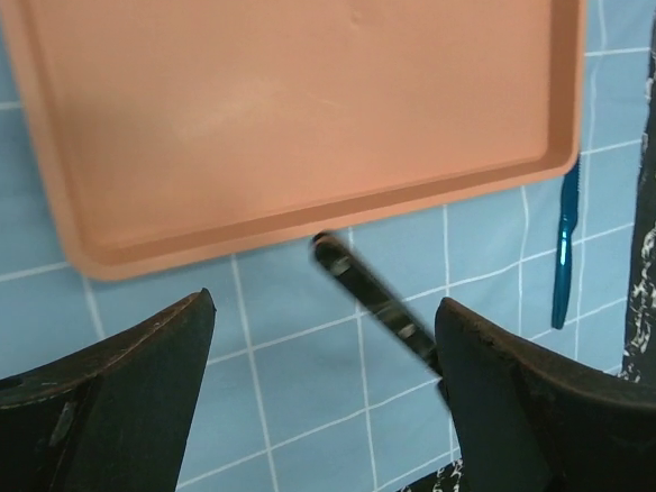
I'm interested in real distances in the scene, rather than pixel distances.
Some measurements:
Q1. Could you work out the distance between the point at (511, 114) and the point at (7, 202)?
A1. 12.5 inches

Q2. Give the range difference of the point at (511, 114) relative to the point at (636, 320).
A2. -6.6 inches

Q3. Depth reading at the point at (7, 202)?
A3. 8.4 inches

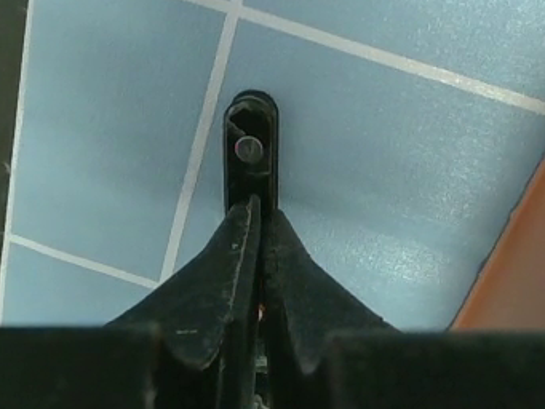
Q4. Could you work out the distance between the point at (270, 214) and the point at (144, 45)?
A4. 1.9 inches

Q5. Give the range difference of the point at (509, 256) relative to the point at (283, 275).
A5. 1.9 inches

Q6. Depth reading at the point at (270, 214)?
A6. 5.5 inches

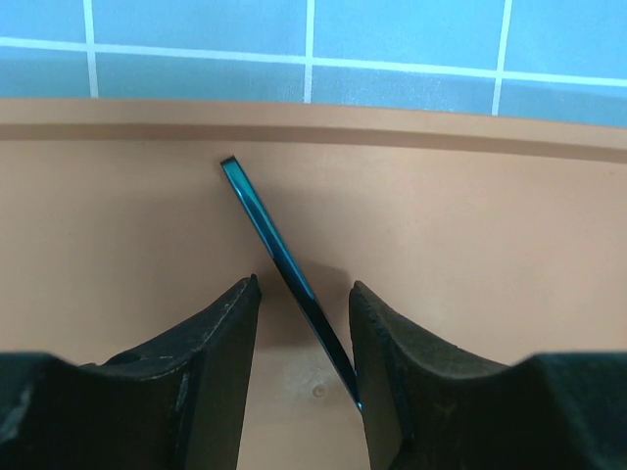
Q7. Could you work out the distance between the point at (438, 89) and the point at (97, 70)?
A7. 5.3 inches

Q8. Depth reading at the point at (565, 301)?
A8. 6.6 inches

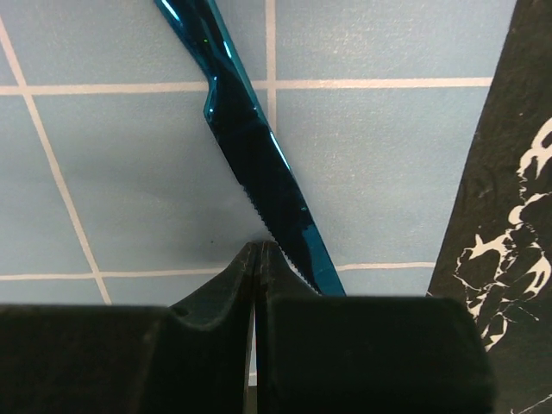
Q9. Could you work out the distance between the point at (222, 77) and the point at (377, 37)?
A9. 2.0 inches

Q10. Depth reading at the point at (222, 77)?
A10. 4.3 inches

